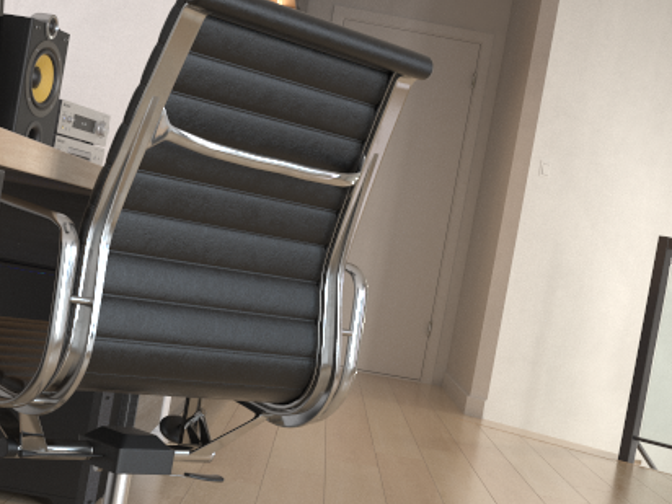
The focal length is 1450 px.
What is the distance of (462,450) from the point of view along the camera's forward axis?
564 cm

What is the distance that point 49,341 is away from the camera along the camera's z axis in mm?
1878

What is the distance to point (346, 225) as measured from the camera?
88.0 inches

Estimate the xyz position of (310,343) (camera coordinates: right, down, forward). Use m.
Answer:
(-0.04, 0.14, 2.24)

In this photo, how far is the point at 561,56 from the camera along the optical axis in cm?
716

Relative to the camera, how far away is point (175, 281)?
2.05 metres

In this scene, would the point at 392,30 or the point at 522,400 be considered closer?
the point at 522,400

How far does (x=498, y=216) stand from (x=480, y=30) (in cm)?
175

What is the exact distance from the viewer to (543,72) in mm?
7096

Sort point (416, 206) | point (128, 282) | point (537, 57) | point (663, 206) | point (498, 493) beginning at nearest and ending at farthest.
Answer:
point (128, 282), point (498, 493), point (537, 57), point (663, 206), point (416, 206)

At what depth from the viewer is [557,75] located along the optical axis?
715 centimetres

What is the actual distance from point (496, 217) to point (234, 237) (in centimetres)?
540

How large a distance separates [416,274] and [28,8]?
4.85 m

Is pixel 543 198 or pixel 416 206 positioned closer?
pixel 543 198

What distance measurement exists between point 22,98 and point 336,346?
1.36 meters

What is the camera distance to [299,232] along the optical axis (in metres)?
2.20

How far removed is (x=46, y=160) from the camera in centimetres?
193

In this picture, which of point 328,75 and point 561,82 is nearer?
point 328,75

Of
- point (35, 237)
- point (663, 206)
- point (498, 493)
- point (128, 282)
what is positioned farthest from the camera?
point (663, 206)

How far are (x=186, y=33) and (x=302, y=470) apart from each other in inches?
107

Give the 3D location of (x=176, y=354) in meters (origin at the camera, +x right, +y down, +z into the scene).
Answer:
(-0.23, 0.15, 2.06)

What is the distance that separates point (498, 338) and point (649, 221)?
1369 mm

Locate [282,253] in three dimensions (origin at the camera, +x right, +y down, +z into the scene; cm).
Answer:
(-8, 0, 219)
